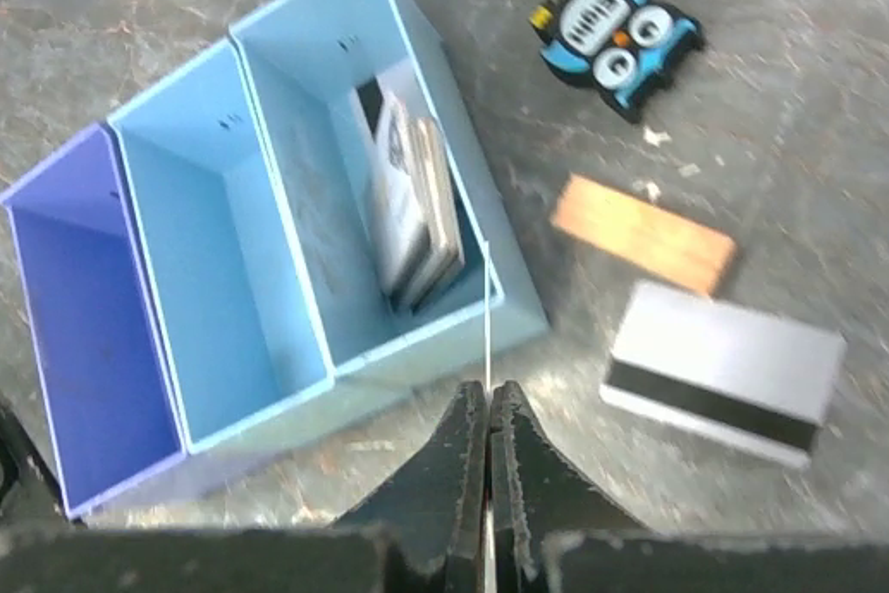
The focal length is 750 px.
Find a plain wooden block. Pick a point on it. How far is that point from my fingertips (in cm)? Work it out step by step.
Where the fingertips would meet: pixel (490, 396), depth ≈ 15.0 cm
Plain wooden block: pixel (676, 250), depth ≈ 30.1 cm
Forward = object depth − fingertip depth = 30.1 − 15.0 = 15.1 cm
Right of the fingertips ≈ 7.4 cm
Down from the fingertips ≈ -4.2 cm
Total distance = √(forward² + right² + down²) = √(15.1² + 7.4² + (-4.2)²) = 17.3 cm
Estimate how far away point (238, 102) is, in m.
0.362
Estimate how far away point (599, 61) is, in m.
0.323
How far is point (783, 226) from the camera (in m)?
0.301
